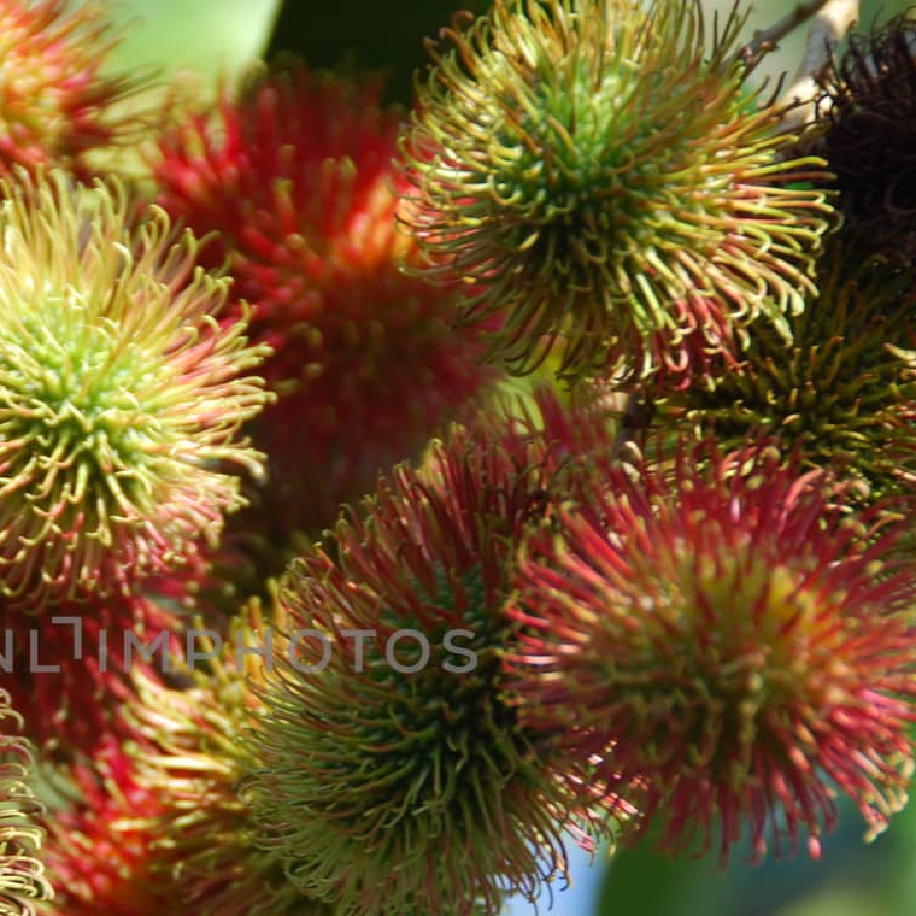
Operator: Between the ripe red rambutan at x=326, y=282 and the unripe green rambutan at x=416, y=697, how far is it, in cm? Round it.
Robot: Close to 7 cm.
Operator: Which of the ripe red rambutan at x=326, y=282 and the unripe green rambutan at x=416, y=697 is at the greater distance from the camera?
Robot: That would be the ripe red rambutan.
